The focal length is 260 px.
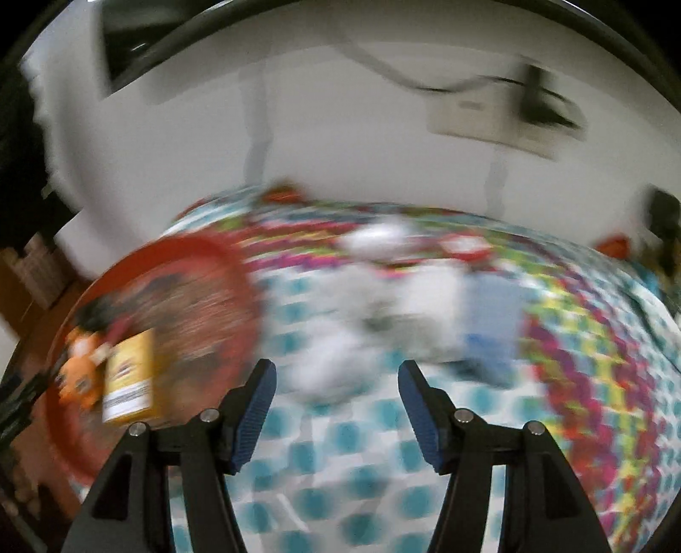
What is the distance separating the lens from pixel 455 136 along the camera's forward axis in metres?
0.263

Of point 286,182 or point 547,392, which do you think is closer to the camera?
point 547,392

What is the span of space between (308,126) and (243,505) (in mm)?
428

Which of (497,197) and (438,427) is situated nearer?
(438,427)

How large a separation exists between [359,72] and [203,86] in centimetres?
26.2

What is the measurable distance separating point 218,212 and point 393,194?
10.46 inches

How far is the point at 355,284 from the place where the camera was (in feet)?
0.676

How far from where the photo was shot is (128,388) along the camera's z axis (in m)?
0.158

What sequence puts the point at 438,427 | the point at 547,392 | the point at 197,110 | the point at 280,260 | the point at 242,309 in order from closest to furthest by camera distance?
the point at 438,427 → the point at 547,392 → the point at 242,309 → the point at 280,260 → the point at 197,110

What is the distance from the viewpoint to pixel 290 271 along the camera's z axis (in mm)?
282

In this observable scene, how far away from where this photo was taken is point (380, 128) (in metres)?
0.291

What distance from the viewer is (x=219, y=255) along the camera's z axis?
0.983 feet

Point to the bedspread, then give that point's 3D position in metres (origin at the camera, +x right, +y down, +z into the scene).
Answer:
(383,468), at (0.031, 0.115, 0.143)

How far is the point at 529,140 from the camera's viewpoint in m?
0.216

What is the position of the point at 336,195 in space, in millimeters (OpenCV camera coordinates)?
(0, -154, 389)

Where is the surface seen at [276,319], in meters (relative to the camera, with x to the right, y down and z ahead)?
(-0.055, 0.024, 0.238)

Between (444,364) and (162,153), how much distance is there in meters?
0.619

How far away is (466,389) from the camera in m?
0.173

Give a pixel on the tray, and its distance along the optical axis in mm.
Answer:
[191, 251], 314 mm
